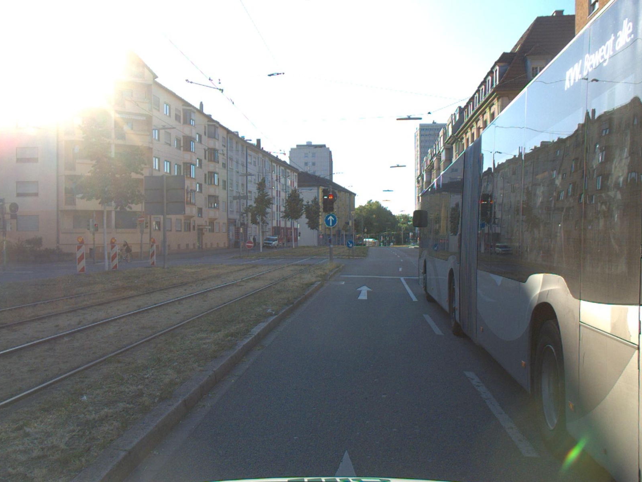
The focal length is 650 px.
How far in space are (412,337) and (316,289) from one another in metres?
8.41

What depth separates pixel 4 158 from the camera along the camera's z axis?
5473cm

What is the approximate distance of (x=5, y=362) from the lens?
25.6 feet

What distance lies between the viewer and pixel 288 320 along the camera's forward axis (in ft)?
38.9

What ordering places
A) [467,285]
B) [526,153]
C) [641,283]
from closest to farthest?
1. [641,283]
2. [526,153]
3. [467,285]

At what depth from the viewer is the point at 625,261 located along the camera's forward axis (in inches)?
136

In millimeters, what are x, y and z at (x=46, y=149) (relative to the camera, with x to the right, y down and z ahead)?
(-23335, -7435, 54536)

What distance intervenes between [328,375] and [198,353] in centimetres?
165

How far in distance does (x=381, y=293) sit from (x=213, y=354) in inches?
440

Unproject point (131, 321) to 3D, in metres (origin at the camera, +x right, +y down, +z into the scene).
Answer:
(-3.42, 1.38, 11.58)

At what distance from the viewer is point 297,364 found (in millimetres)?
7924

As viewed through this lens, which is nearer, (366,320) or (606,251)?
(606,251)

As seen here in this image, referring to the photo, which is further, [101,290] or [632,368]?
[101,290]

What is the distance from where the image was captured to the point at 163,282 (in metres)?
22.3

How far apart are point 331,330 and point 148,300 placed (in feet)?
22.2

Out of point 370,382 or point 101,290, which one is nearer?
point 370,382

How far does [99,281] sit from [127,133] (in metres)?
37.6

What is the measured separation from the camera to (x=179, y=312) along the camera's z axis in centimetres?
1296

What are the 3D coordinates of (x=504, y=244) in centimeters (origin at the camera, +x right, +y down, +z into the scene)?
(189, 3, 672)

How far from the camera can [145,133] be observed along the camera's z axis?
188 feet

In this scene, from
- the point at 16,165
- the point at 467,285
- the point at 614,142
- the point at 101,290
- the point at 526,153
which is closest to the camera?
the point at 614,142

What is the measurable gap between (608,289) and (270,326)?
7179mm

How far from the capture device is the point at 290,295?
51.1 ft
